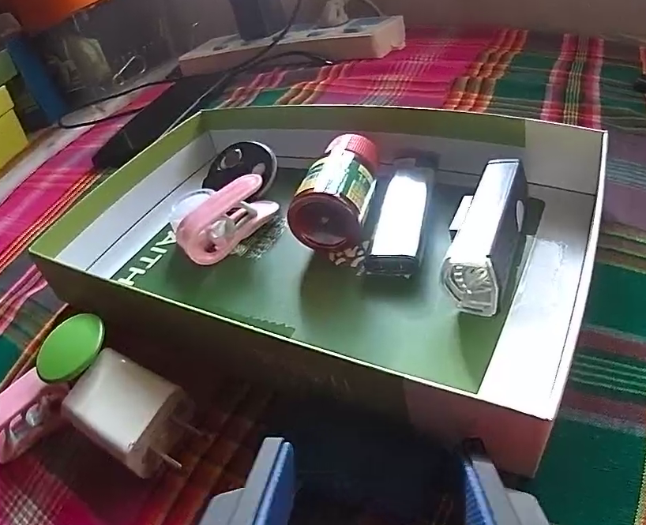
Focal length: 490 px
depth of point <140, 417>
Answer:
14.4 centimetres
Tell me: point <321, 366> or point <343, 88>, which is nearer the camera?
Answer:
Point <321, 366>
Relative to the camera, is point <194, 67> nearer than point <348, 449>? (Y/N)
Answer:
N
Depth order question: does point <179, 343> come after point <619, 361> going away from the camera? (Y/N)
Answer:
Y
